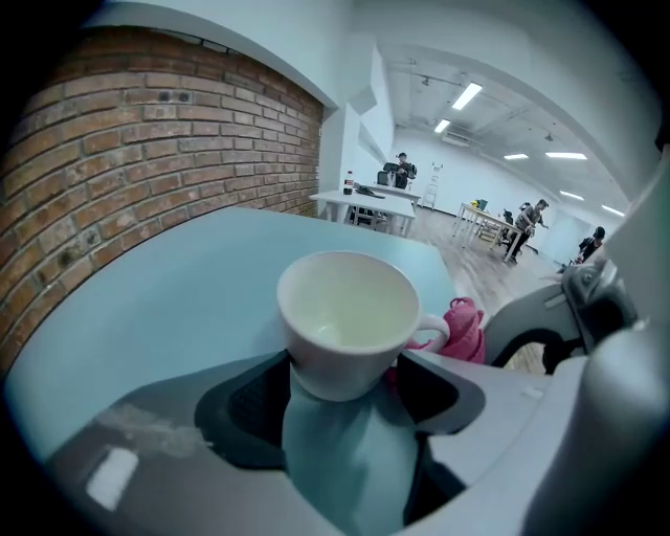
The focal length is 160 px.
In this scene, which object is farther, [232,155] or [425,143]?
[425,143]

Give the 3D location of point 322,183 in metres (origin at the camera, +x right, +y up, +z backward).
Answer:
(-0.124, 0.746, -1.198)

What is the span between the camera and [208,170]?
42.2cm

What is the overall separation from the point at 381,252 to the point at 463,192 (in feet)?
18.449

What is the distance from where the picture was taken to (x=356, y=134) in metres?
1.129

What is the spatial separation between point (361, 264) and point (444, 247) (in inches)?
112.43

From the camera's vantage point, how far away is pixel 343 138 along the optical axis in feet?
3.185

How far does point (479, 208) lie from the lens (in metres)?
2.453

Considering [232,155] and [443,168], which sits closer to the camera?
[232,155]

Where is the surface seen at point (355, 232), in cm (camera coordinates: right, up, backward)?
(4.6, 10.9, -41.0)

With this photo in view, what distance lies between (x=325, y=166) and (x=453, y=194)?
4.850m

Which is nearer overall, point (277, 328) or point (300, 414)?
point (300, 414)

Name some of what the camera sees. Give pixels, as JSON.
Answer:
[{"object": "brick wall", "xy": [126, 157]}, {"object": "mug", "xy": [351, 320]}]

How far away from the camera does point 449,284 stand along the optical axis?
10.49 inches

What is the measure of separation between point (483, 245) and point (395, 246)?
3943 mm

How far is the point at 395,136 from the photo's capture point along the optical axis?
3.637m

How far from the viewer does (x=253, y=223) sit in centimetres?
41.4

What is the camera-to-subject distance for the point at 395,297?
109 millimetres
